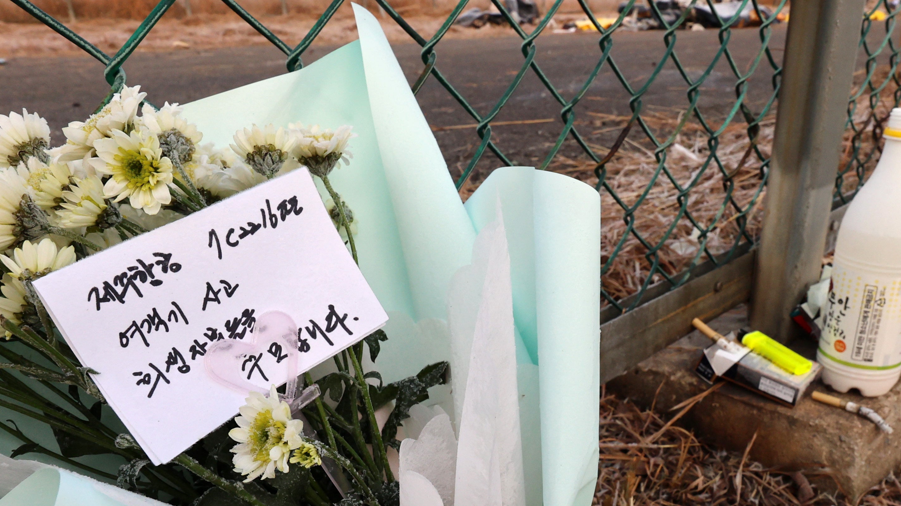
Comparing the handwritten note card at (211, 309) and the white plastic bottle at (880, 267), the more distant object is the white plastic bottle.
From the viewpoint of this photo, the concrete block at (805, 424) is 743 millimeters away.
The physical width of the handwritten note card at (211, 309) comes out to 73 millimeters.
